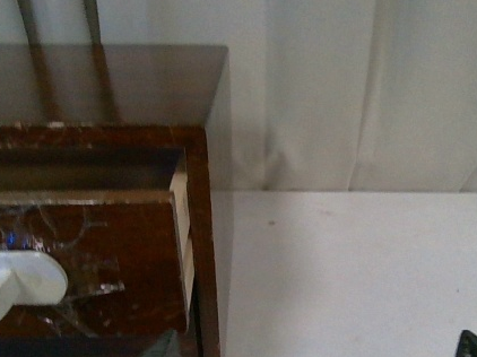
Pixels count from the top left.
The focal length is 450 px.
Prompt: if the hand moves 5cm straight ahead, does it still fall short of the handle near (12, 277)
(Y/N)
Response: Y

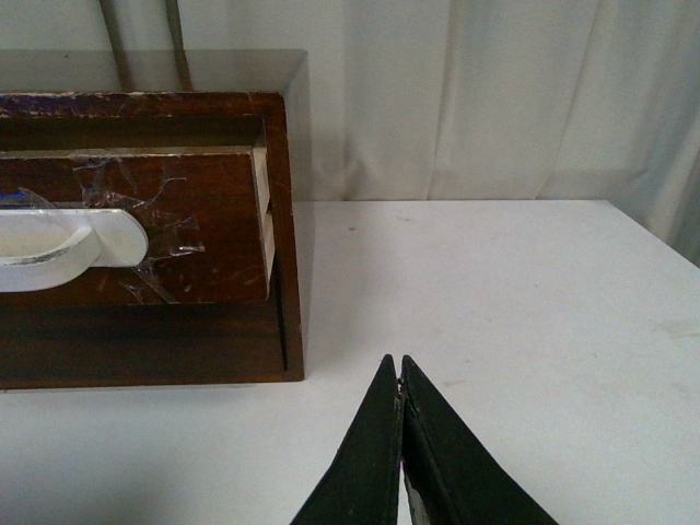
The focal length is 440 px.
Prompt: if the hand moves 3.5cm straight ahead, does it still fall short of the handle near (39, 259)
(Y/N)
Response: Y

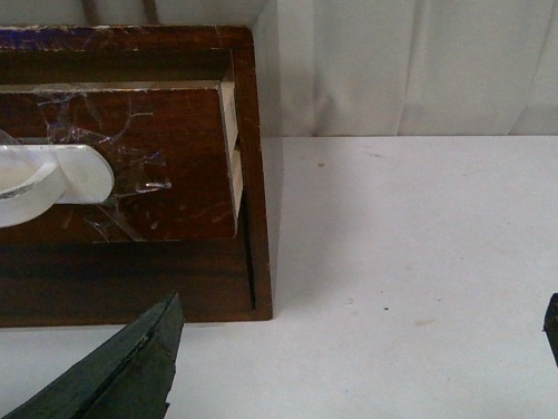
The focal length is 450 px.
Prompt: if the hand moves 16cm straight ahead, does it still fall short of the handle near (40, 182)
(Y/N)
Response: N

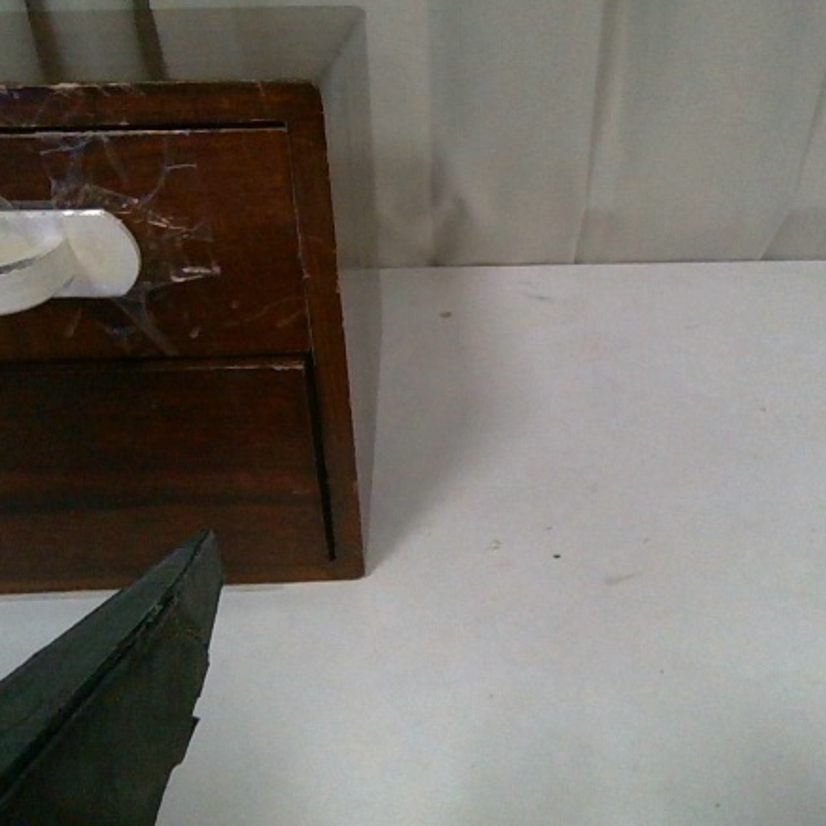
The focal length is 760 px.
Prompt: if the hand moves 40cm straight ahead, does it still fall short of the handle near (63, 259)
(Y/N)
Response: N

